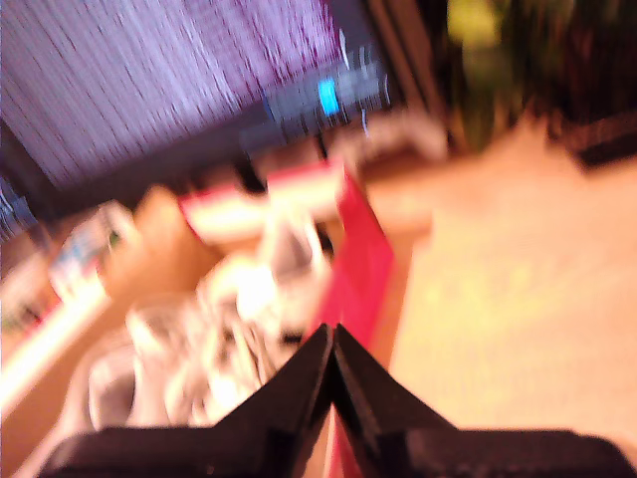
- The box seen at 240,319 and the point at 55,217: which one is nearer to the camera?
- That would be the box seen at 240,319.
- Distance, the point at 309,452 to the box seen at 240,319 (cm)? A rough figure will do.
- Around 23 cm.
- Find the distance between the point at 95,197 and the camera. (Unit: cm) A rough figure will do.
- About 60 cm from the camera.
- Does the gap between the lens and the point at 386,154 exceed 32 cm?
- yes
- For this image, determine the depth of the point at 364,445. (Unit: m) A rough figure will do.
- Somewhere near 0.08 m.
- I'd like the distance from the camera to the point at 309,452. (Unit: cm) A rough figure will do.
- 9 cm, roughly.
